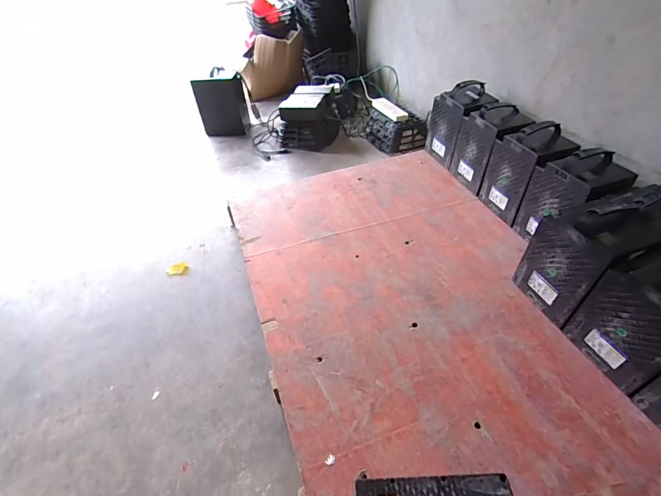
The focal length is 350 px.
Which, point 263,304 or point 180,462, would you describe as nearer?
point 180,462

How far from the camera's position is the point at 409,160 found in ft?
4.772

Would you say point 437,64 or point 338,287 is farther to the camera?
point 437,64

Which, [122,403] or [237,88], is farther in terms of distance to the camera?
[237,88]

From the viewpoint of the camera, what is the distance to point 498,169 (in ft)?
3.715

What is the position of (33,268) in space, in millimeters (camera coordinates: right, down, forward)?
(-1076, 75, 1283)

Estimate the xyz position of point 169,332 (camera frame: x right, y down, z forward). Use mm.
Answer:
(-483, 252, 1057)

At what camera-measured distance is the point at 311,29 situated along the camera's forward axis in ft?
6.778

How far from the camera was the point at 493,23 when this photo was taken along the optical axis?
4.081 ft

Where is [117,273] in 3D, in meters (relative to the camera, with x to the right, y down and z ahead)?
(-0.749, 0.091, 1.244)

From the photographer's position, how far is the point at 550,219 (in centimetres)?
81.0

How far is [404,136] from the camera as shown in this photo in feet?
5.555

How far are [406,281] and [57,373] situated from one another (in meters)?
1.016

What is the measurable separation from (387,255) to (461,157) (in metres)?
0.510

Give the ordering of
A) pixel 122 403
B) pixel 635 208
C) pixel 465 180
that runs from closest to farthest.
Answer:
pixel 635 208 < pixel 122 403 < pixel 465 180

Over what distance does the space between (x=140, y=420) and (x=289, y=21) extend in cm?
215.4

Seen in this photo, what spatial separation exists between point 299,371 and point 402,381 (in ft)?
0.789

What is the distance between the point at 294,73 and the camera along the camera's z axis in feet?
6.954

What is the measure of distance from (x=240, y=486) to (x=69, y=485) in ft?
1.280

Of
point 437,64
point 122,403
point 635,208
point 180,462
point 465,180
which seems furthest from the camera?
point 437,64

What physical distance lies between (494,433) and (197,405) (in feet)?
2.288

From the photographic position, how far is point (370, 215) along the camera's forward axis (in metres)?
1.224

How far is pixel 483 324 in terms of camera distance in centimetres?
89.9
